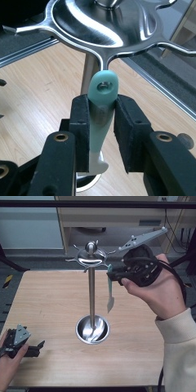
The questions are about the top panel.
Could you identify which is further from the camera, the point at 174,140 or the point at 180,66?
the point at 180,66

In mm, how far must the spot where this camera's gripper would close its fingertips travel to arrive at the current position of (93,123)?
19

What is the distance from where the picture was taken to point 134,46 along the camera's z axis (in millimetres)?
110

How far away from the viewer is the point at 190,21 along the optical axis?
4.442 ft

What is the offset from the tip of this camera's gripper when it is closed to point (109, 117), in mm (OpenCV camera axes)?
(7, 7, 10)

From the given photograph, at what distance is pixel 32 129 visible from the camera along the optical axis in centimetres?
47.3

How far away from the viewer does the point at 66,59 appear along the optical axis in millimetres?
637

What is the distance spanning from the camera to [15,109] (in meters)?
0.496

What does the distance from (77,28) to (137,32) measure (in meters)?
0.039

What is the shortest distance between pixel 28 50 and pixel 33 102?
109.9cm

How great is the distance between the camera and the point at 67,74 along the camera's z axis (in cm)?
60.0

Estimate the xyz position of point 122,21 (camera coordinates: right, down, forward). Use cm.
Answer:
(1.6, -5.1, 11.9)

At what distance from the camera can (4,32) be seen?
157.7 centimetres

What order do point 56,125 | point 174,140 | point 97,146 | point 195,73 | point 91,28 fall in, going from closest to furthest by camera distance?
point 174,140 < point 91,28 < point 97,146 < point 56,125 < point 195,73

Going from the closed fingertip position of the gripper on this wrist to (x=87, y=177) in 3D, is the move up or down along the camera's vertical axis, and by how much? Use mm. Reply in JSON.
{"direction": "down", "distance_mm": 185}

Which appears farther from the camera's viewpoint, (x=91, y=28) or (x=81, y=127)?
(x=91, y=28)

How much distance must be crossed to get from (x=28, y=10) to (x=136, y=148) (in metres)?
1.815

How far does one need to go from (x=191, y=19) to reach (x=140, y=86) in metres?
1.054

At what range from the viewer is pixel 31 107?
509mm

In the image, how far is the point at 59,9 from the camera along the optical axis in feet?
0.392

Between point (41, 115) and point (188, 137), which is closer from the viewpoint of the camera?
point (41, 115)

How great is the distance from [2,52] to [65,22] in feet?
5.155

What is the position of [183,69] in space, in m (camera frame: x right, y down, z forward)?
(0.745, -0.247, 1.604)

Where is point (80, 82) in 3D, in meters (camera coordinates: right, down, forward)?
(-0.059, -0.053, 0.591)

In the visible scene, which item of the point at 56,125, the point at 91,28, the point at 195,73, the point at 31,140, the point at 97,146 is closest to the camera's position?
the point at 91,28

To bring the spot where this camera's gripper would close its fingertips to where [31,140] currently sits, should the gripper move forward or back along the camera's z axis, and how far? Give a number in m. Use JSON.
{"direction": "forward", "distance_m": 0.342}

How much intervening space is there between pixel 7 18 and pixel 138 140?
1.747 meters
